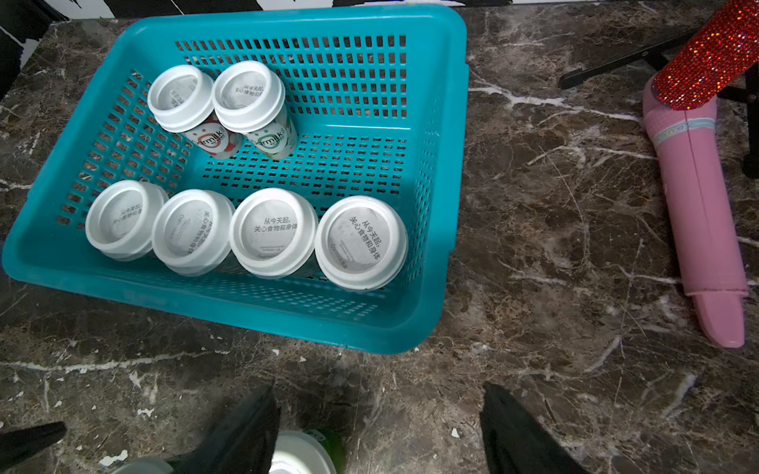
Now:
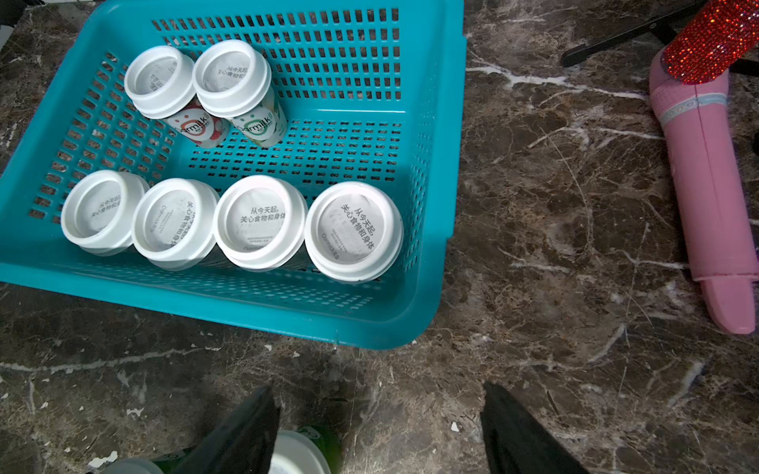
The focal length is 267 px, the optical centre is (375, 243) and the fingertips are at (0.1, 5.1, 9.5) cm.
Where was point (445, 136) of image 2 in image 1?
[449, 153]
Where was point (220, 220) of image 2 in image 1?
[235, 229]
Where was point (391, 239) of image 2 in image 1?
[397, 251]
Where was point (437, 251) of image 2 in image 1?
[441, 262]
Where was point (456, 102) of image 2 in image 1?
[459, 122]
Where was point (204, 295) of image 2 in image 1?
[217, 299]
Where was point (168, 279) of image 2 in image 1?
[185, 284]
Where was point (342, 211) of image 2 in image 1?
[350, 223]
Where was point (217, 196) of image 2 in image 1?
[232, 206]
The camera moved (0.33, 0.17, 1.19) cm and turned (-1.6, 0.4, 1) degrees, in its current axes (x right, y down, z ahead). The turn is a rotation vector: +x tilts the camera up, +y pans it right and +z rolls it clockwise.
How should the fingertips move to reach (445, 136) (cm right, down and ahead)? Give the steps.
Same point in image 1: (449, 153)
Lens distortion: small, but non-square pixels can throw off triangulation
Depth by eye ~ 16.9 cm
Right of the camera ~ 4.5 cm
Down from the camera ~ -6.3 cm
Offset = (right, down, depth) - fingertips = (4.5, -6.3, 16.9) - (0.1, 5.1, 9.5) = (4.4, -11.4, 7.4) cm
Would closing now pinch that exact spot? no
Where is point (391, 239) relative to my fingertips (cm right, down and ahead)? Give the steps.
Same point in image 1: (397, 251)
Lens distortion: small
Corrected for the turn = (397, 251) rotated by (1.6, -0.4, -1) degrees = (395, 243)
Shift in x = 395 - 391 = 4 px, too small to triangulate
Depth by eye ~ 18.3 cm
Right of the camera = (x - centre x) * depth / focal length = (391 - 375) * 18.3 / 267 = 1.1 cm
Down from the camera = (y - centre y) * depth / focal length = (239 - 243) * 18.3 / 267 = -0.3 cm
Offset = (right, down, depth) - fingertips = (1.1, -0.3, 18.3) - (0.1, 5.1, 9.5) = (1.0, -5.4, 8.8) cm
Would closing now pinch that exact spot? no
